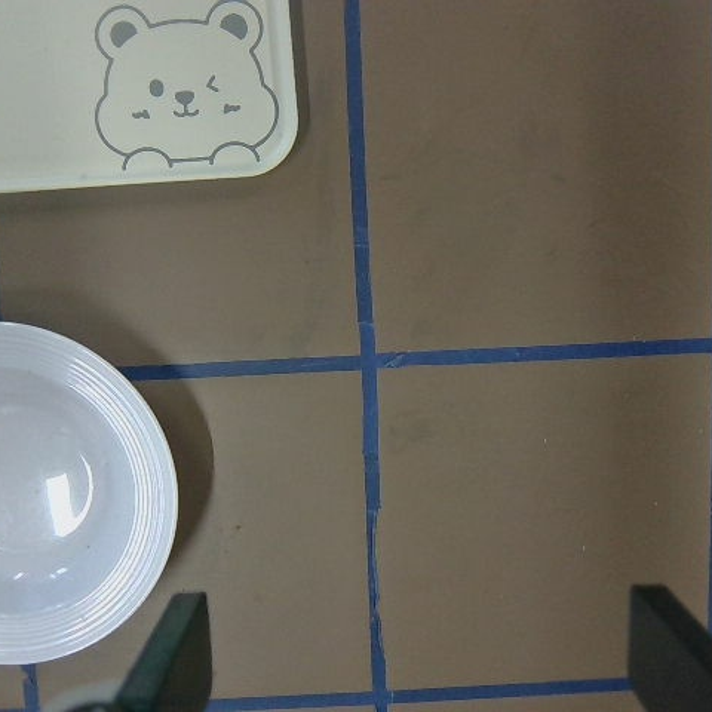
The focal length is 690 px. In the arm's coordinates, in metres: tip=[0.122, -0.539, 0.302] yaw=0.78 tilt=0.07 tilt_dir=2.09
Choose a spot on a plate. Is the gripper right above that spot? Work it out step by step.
Plate: pixel (31, 473)
Going straight down, the gripper lands at: (374, 420)
Offset right in the image ≈ -0.232 m
Offset up in the image ≈ -0.030 m
Image right, in the arm's axes = (cos(yaw), sin(yaw)) = (cos(0.78), sin(0.78)) = (0.711, 0.703)
Image up, in the arm's axes = (-sin(yaw), cos(yaw)) = (-0.703, 0.711)
Move = offset right × image right + offset up × image up = -0.232 × (0.711, 0.703) + (-0.030) × (-0.703, 0.711) = (-0.144, -0.184) m
Target = tip + move = (0.122, -0.539) + (-0.144, -0.184) = (-0.022, -0.723) m
Distance to move = √((-0.144)² + (-0.184)²) = 0.234 m
Lined up (within 0.02 m)? 0.234 ≥ 0.02, so no
